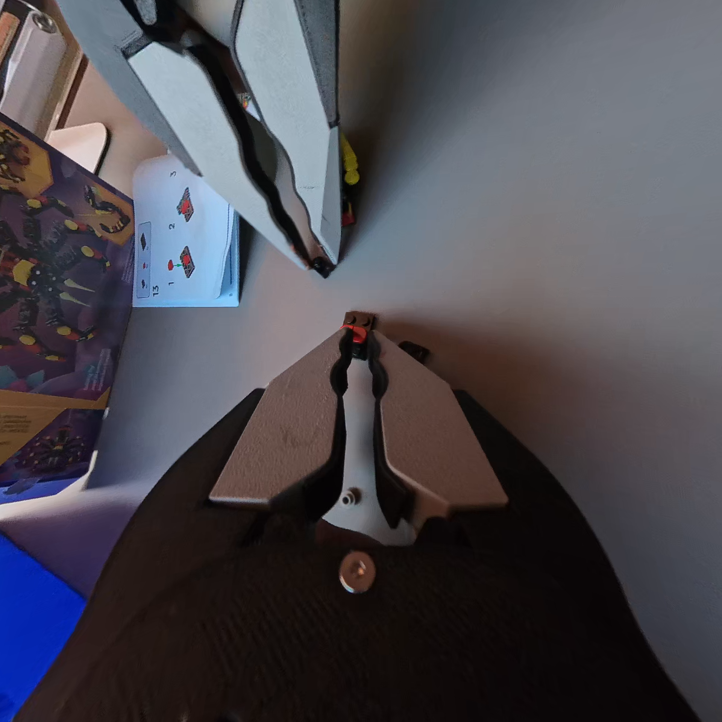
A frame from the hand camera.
Give me the depth of the spot at column 279, row 247.
A) 3.9 inches
B) 6.3 inches
C) 10.2 inches
D) 2.4 inches
B
Give me the depth of the small black plate @ column 361, row 319.
A) 24.2 inches
B) 6.1 inches
C) 12.2 inches
B
Give me the depth of the spot at column 518, row 5.
A) 2.0 inches
B) 11.8 inches
C) 3.7 inches
D) 6.6 inches
D
